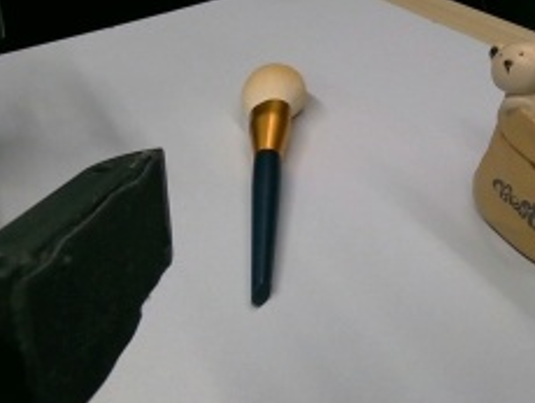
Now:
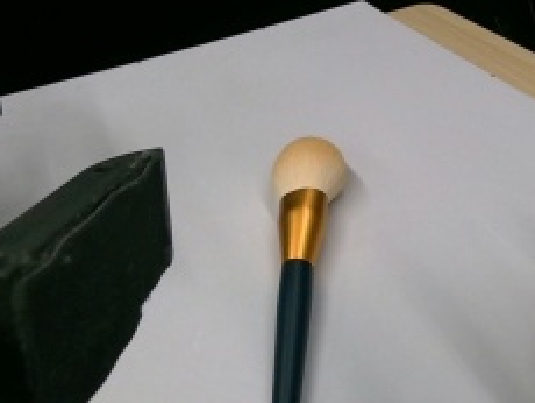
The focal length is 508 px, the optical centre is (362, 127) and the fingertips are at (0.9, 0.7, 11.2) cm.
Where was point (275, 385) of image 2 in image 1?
[253, 238]
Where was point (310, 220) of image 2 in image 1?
[276, 122]
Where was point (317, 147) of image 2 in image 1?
[281, 70]
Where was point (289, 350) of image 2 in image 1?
[263, 213]
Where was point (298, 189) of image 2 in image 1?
[266, 101]
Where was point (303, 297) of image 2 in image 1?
[273, 177]
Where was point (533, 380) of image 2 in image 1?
[465, 221]
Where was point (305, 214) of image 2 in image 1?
[271, 118]
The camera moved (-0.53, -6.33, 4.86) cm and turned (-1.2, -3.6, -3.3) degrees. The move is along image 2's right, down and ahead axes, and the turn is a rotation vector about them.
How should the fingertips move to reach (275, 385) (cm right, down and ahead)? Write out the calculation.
Same point in image 1: (253, 238)
Lens distortion: small
Corrected for the turn = (253, 238) rotated by (1.2, 3.6, 3.3) degrees = (281, 220)
Shift in y = 220 - 385 = -165 px
Pixels from centre = 220 - 127 = 93 px
Depth = (focal length * move down - pixels from centre * move ahead) / shift = (508 * (-6.33) - 93 * 4.86) / (-165) = (-3215.64 - 451.98) / (-165) = -3667.62 / (-165) = 22.2 cm
Right of the camera = (x - centre x) * depth / focal length = (275 - 362) * 22.2 / 508 = -3.8 cm
Down from the camera = (y - centre y) * depth / focal length = (385 - 127) * 22.2 / 508 = 11.3 cm
From the fingertips = (right, down, depth) - fingertips = (-3.8, 11.3, 22.2) - (0.9, 0.7, 11.2) = (-4.7, 10.6, 11.0) cm
Between the fingers? no
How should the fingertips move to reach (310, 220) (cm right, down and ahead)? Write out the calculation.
Same point in image 1: (276, 122)
Lens distortion: small
Corrected for the turn = (276, 122) rotated by (1.2, 3.6, 3.3) degrees = (309, 107)
Shift in y = 107 - 220 = -113 px
Pixels from centre = 107 - 127 = -20 px
Depth = (focal length * move down - pixels from centre * move ahead) / shift = (508 * (-6.33) - (-20) * 4.86) / (-113) = (-3215.64 - (-97.2)) / (-113) = -3118.44 / (-113) = 27.6 cm
Right of the camera = (x - centre x) * depth / focal length = (310 - 362) * 27.6 / 508 = -2.8 cm
Down from the camera = (y - centre y) * depth / focal length = (220 - 127) * 27.6 / 508 = 5.1 cm
From the fingertips = (right, down, depth) - fingertips = (-2.8, 5.1, 27.6) - (0.9, 0.7, 11.2) = (-3.7, 4.4, 16.4) cm
Between the fingers? no
